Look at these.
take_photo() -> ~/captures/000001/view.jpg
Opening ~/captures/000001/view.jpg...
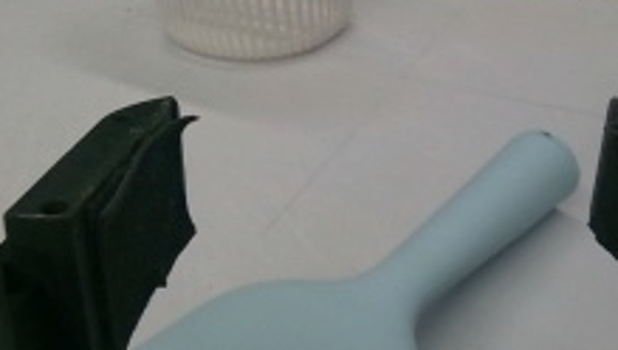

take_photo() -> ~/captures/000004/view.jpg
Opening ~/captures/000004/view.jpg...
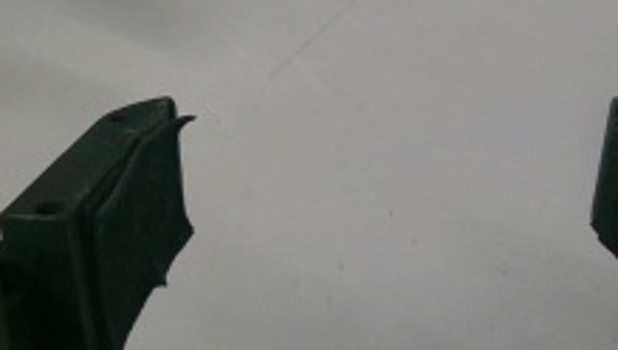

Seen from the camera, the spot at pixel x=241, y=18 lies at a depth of 10.8 in.
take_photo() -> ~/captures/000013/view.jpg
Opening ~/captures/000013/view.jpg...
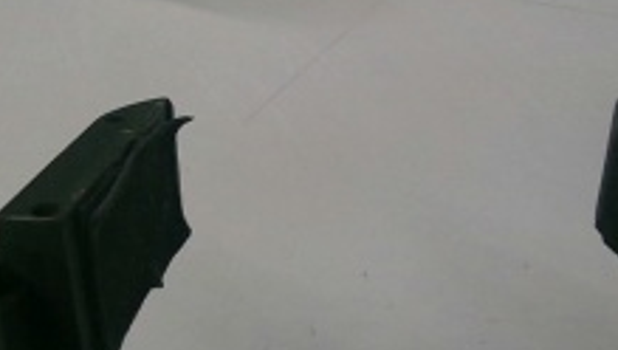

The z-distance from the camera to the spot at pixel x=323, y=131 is 8.9 in.
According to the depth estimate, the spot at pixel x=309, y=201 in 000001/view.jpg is 10.1 in from the camera.
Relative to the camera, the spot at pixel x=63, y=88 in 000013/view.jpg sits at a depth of 10.4 in.
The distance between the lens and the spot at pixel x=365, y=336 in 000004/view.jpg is 6.2 in.
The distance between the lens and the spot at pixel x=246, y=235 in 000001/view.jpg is 9.6 in.
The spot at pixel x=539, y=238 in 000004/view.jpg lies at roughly 6.6 in from the camera.
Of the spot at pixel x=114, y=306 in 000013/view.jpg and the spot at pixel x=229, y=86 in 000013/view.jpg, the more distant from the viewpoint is the spot at pixel x=229, y=86 in 000013/view.jpg.
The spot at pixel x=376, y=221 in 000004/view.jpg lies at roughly 7.2 in from the camera.
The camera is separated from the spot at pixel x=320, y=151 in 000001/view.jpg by 11.2 in.
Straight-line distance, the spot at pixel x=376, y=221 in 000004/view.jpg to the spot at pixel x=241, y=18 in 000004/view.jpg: 5.3 in.
